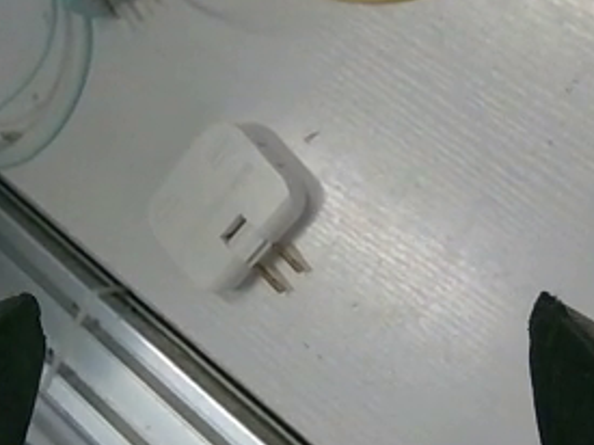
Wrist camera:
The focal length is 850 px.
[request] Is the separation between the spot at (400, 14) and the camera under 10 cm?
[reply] no
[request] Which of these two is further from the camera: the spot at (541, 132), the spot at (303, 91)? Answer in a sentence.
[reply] The spot at (303, 91) is deeper.
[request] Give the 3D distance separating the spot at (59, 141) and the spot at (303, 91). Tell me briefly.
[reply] Around 14.0 cm, point to point.
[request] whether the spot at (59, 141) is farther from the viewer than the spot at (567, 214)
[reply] yes
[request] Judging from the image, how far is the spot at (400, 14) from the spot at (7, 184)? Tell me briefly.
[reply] About 23.2 cm apart.
